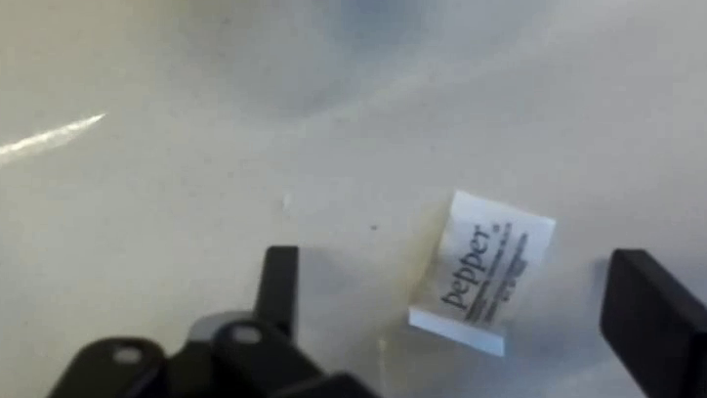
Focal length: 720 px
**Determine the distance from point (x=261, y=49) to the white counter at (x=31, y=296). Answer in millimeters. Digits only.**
83

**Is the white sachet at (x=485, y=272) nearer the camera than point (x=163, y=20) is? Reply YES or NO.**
NO

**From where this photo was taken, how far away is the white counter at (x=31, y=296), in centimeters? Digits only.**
17.0

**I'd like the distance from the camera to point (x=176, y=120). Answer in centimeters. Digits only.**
15.8

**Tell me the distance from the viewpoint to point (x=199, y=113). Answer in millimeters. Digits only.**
157

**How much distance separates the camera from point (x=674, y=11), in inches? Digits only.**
6.1

